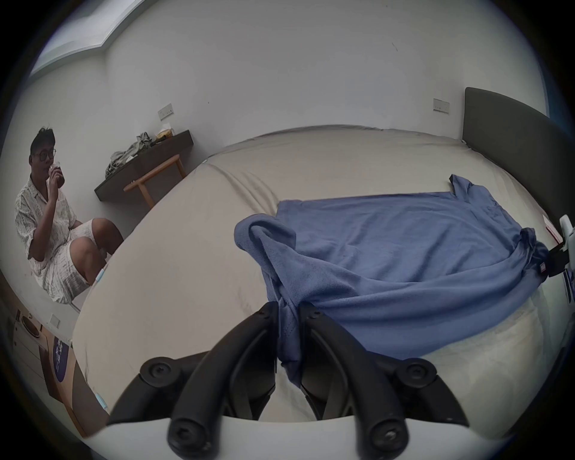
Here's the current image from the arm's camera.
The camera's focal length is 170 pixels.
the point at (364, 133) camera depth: 84cm
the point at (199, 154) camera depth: 125cm
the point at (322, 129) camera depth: 101cm
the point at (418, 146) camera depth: 62cm
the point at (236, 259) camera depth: 30cm
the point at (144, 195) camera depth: 73cm
